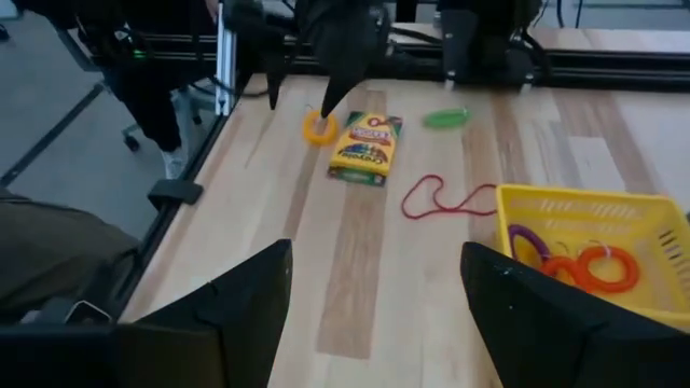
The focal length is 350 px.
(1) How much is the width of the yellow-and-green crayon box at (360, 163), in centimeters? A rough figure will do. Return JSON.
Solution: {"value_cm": 7}
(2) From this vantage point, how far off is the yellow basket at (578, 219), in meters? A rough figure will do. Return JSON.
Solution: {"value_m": 0.33}
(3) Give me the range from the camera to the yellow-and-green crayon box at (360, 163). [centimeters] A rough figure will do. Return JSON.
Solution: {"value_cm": 41}
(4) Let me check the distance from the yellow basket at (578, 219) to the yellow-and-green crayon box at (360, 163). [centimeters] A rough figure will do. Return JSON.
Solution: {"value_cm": 23}
